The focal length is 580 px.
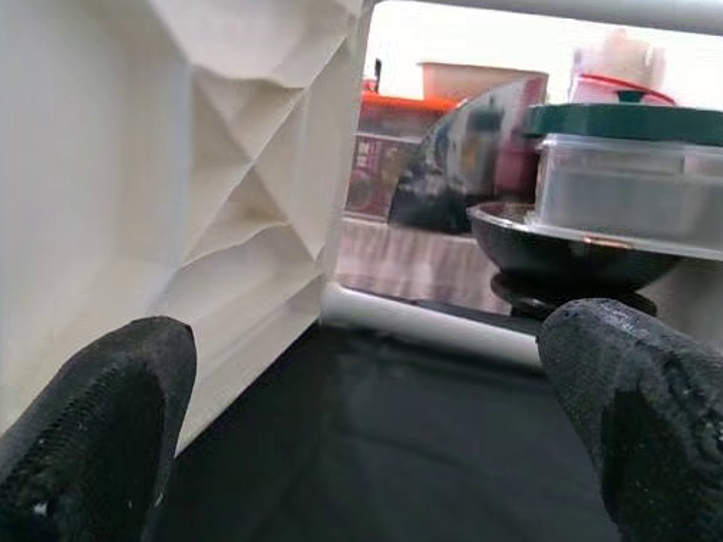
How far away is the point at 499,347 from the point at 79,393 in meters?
0.614

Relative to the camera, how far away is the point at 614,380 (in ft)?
0.268

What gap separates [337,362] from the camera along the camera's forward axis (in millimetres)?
585

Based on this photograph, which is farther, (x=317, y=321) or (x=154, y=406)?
(x=317, y=321)

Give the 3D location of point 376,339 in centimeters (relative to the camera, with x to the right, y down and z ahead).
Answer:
(1.7, 7.9, 67.4)

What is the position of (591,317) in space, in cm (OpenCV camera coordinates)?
(3.6, 0.7, 9.3)

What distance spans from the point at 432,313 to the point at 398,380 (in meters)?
0.114

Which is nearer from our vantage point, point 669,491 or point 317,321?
point 669,491

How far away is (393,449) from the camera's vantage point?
0.463m

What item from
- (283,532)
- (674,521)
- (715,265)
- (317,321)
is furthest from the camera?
(715,265)

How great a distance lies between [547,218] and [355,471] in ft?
1.961

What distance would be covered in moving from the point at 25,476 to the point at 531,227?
0.870 m

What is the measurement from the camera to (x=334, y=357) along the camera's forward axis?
0.595 meters

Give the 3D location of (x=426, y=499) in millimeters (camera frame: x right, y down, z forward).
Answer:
(45, 160, 410)

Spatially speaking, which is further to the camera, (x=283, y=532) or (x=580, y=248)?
(x=580, y=248)

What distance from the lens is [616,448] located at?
0.081 m

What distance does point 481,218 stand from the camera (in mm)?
930

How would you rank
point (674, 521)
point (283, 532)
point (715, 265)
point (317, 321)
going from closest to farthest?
point (674, 521) < point (283, 532) < point (317, 321) < point (715, 265)

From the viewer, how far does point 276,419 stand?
462 millimetres

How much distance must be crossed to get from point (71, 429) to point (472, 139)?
1.072 meters

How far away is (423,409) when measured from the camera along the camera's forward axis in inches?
21.17

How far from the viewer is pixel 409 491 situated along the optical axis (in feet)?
1.360
